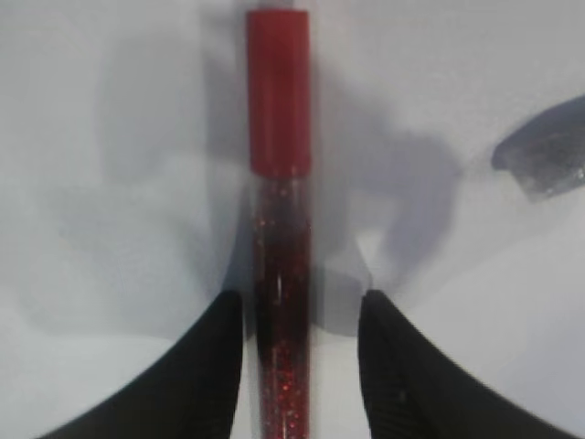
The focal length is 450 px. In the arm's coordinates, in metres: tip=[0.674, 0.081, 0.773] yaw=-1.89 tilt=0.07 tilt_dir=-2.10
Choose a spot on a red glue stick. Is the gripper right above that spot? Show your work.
Red glue stick: at (279, 229)
Spot straight below the gripper: (301, 322)
Offset right in the picture ≈ -0.006 m
Offset up in the picture ≈ 0.030 m
Picture right, in the arm's axes = (cos(yaw), sin(yaw)) = (cos(-1.89), sin(-1.89)) = (-0.314, -0.949)
Picture up, in the arm's axes = (-sin(yaw), cos(yaw)) = (0.949, -0.314)
Move = offset right × picture right + offset up × picture up = -0.006 × (-0.314, -0.949) + 0.030 × (0.949, -0.314) = (0.030, -0.004) m
Goal = tip + move = (0.674, 0.081) + (0.030, -0.004) = (0.704, 0.077) m
Distance to move = √(0.030² + (-0.004)²) = 0.030 m
Lined up (within 0.02 m)? 0.030 ≥ 0.02, so no
